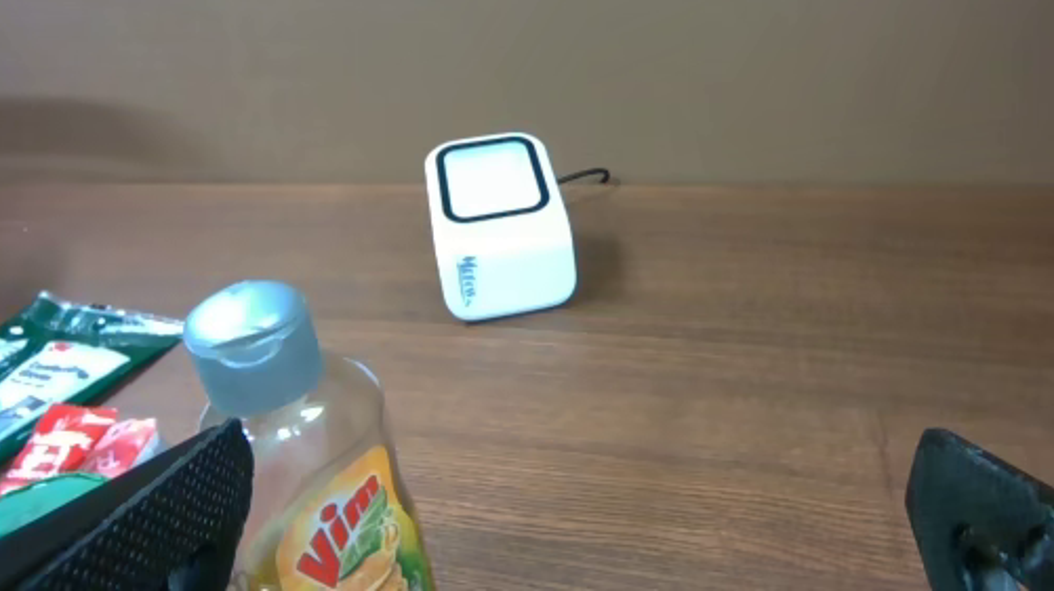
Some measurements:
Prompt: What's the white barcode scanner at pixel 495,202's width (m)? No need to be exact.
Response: Roughly 0.09 m.

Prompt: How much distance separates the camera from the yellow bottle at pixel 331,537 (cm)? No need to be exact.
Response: Estimated at 20 cm.

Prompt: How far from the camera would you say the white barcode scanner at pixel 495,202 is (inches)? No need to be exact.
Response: 18 in, roughly.

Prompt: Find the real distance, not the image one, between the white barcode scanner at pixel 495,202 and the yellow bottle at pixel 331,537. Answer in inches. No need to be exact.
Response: It comes to 11 in.

